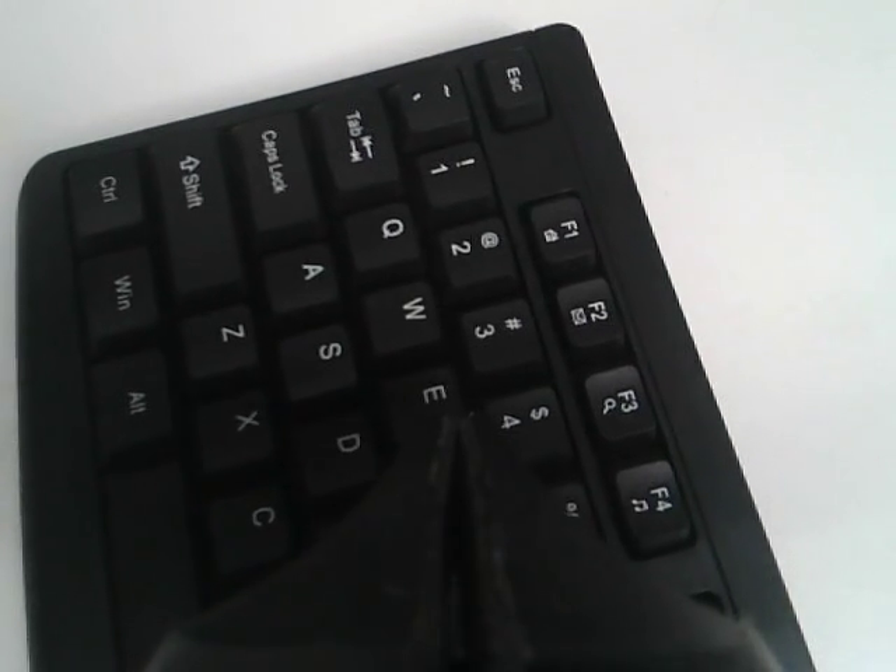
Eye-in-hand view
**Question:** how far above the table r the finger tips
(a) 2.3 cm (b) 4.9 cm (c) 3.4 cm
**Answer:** c

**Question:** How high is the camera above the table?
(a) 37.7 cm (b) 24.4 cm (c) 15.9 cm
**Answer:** c

